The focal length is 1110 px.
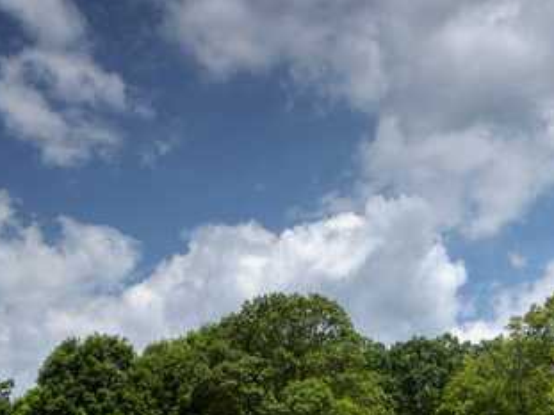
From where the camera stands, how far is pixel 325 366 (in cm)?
5500

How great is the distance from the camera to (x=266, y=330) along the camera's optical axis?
54.7 metres

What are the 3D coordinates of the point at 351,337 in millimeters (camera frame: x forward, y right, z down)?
(56154, 3758, 6531)

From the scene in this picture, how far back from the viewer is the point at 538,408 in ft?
208

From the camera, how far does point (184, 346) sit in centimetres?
5939

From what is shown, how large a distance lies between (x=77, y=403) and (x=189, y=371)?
21.2 ft

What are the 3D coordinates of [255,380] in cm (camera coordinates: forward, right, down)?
(5289, -102, 816)

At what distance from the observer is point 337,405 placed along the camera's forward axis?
53249 millimetres

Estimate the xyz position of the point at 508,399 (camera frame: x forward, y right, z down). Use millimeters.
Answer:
(65446, 13524, 11223)

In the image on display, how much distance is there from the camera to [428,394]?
7927 cm

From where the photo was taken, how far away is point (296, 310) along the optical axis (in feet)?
180

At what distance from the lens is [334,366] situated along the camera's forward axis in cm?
5538

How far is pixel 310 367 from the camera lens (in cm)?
5472
